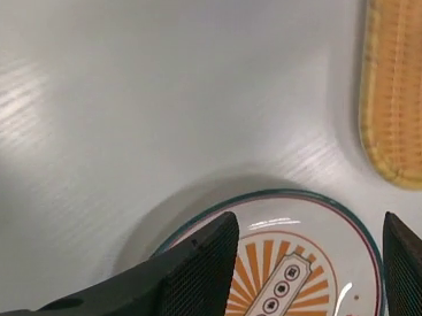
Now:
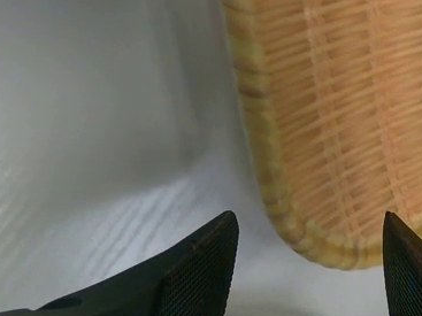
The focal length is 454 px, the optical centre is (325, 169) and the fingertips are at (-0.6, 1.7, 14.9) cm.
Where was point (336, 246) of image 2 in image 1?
[388, 164]
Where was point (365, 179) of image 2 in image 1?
[407, 137]
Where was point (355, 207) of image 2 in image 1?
[400, 149]
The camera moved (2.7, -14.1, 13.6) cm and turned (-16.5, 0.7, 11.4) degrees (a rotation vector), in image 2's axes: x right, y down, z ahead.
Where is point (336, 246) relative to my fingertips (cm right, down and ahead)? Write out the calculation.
Match in image 1: (388, 164)
Lens distortion: small
With the camera's turn undone = (388, 164) rotated by (16.5, -0.7, -11.4) degrees = (370, 17)
Disparity in y = 17 − 246 = -229 px
Pixels from centre = 17 − 169 = -152 px
Depth = (focal length × move down − pixels from centre × move ahead) / disparity = (454 × (-14.1) − (-152) × 13.6) / (-229) = (-6401.4 − (-2067.2)) / (-229) = -4334.2 / (-229) = 18.9 cm
Right of the camera = (x − centre x) × depth / focal length = (336 − 325) × 18.9 / 454 = 0.5 cm
Down from the camera = (y − centre y) × depth / focal length = (246 − 169) × 18.9 / 454 = 3.2 cm
From the fingertips = (right, down, depth) − fingertips = (0.5, 3.2, 18.9) − (-0.6, 1.7, 14.9) = (1.1, 1.5, 4.0) cm
Between the fingers? no
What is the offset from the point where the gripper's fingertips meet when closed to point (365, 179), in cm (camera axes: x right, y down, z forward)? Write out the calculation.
Match in image 1: (407, 137)
Lens distortion: small
With the camera's turn undone = (407, 137) rotated by (16.5, -0.7, -11.4) degrees = (385, -17)
Disparity in y = -17 − 179 = -196 px
Pixels from centre = -17 − 169 = -186 px
Depth = (focal length × move down − pixels from centre × move ahead) / disparity = (454 × (-14.1) − (-186) × 13.6) / (-196) = (-6401.4 − (-2529.6)) / (-196) = -3871.8 / (-196) = 19.8 cm
Right of the camera = (x − centre x) × depth / focal length = (365 − 325) × 19.8 / 454 = 1.7 cm
Down from the camera = (y − centre y) × depth / focal length = (179 − 169) × 19.8 / 454 = 0.4 cm
From the fingertips = (right, down, depth) − fingertips = (1.7, 0.4, 19.8) − (-0.6, 1.7, 14.9) = (2.3, -1.3, 4.9) cm
Between the fingers? no
